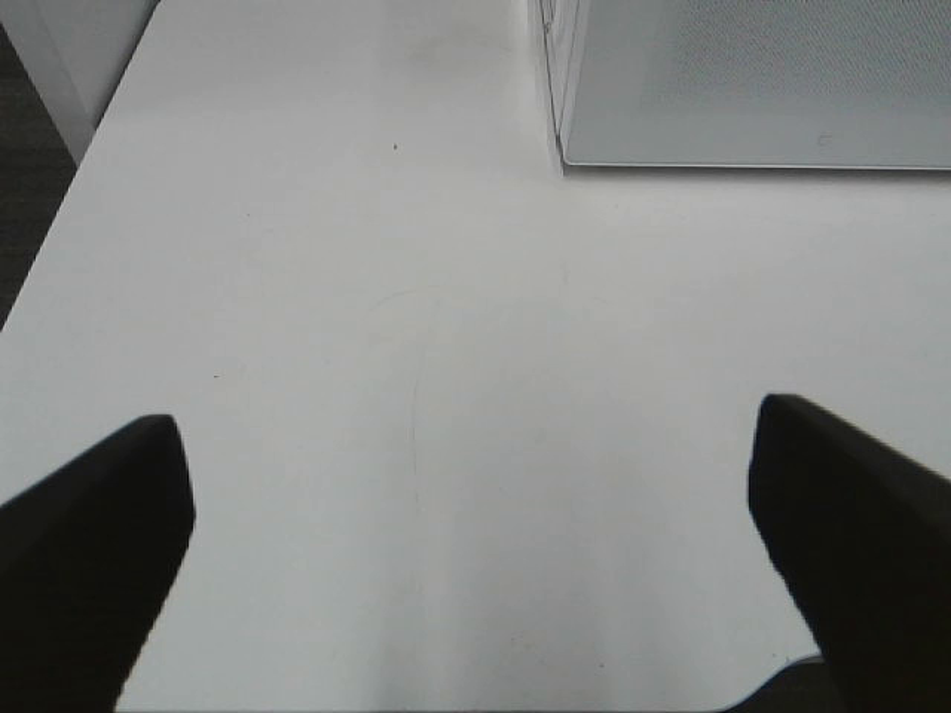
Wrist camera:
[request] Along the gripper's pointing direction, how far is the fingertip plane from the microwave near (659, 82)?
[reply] 0.393 m.
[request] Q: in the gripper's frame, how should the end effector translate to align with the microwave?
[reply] Right by 0.125 m, then up by 0.049 m.
